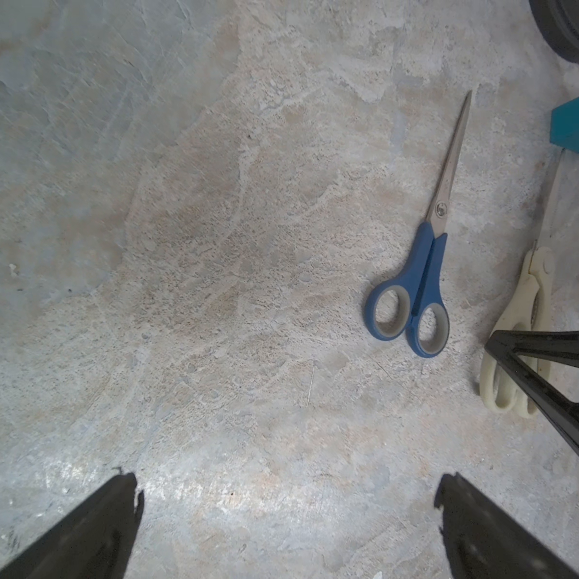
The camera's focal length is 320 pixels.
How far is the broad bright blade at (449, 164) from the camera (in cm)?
21.6
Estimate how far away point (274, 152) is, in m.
0.179
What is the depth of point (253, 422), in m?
0.181
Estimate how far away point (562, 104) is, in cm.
24.7
